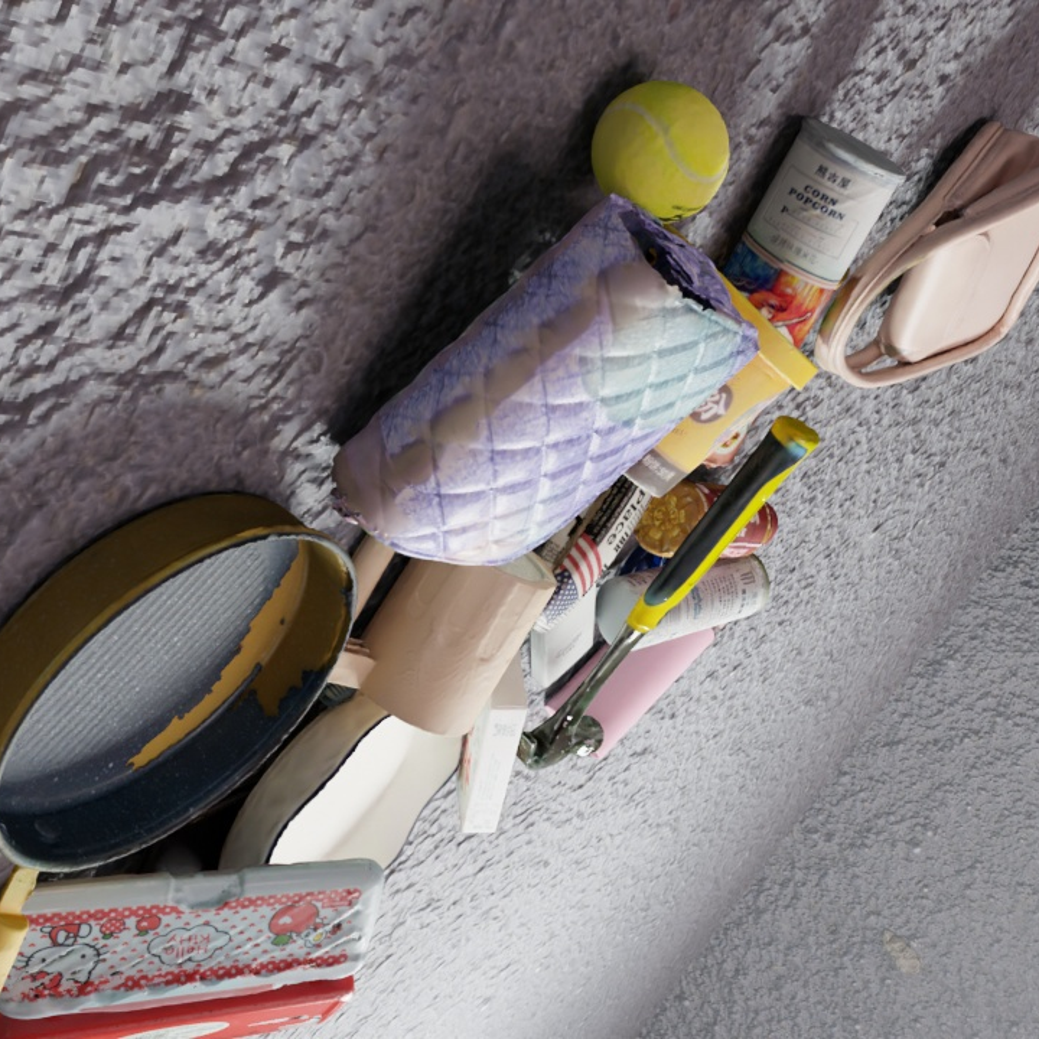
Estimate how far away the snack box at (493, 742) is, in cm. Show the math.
Opposite edges: (521, 649), (476, 834)
Actual span across the line of sight ≈ 13.1 cm
Span in the image = √((521 − 476)² + (834 − 649)²) = 190 px
Focal length ≈ 1320 px
Distance = focal length × actual span / span in the image = 1320 × 13.1 / 190 = 91.0 cm
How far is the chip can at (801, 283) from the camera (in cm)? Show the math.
Opposite edges: (888, 157), (704, 464)
Actual span across the line of sight ≈ 22.6 cm
Span in the image = √((888 − 704)² + (464 − 157)²) = 358 px
Distance = focal length × actual span / span in the image = 1320 × 22.6 / 358 = 83.3 cm
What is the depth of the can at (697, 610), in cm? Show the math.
Opposite edges: (594, 618), (771, 586)
Actual span across the line of sight ≈ 14.3 cm
Span in the image = √((771 − 594)² + (618 − 586)²) = 180 px
Distance = focal length × actual span / span in the image = 1320 × 14.3 / 180 = 104.9 cm
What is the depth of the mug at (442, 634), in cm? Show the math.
Opposite edges: (532, 553), (425, 731)
Actual span across the line of sight ≈ 11.7 cm
Span in the image = √((532 − 425)² + (731 − 553)²) = 208 px
Distance = focal length × actual span / span in the image = 1320 × 11.7 / 208 = 74.2 cm
